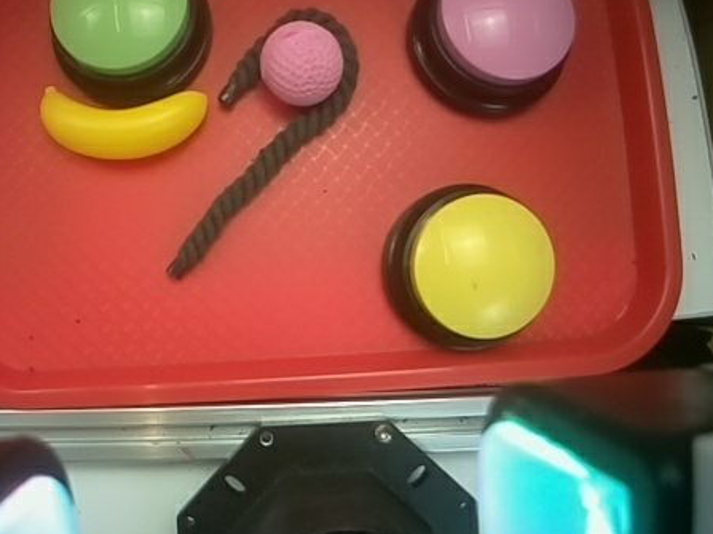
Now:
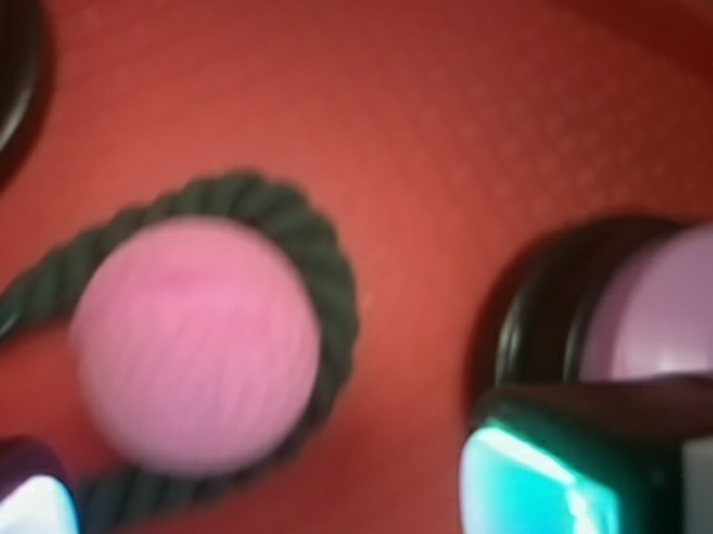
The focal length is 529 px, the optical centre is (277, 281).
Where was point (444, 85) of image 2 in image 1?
out of view
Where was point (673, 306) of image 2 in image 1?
out of view
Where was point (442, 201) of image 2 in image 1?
out of view
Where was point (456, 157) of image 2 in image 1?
out of view
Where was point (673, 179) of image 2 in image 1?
out of view
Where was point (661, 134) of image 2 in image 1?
out of view
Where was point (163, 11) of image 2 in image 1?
out of view
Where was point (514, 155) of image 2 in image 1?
out of view
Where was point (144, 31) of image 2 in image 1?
out of view
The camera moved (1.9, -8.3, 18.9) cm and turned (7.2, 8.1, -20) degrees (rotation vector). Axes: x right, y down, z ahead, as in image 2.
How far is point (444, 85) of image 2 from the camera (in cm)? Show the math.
Match in image 1: out of view, so can't triangulate
Estimated depth ≈ 14.3 cm
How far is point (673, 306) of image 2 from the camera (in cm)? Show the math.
Match in image 1: out of view, so can't triangulate
Estimated depth ≈ 9.9 cm
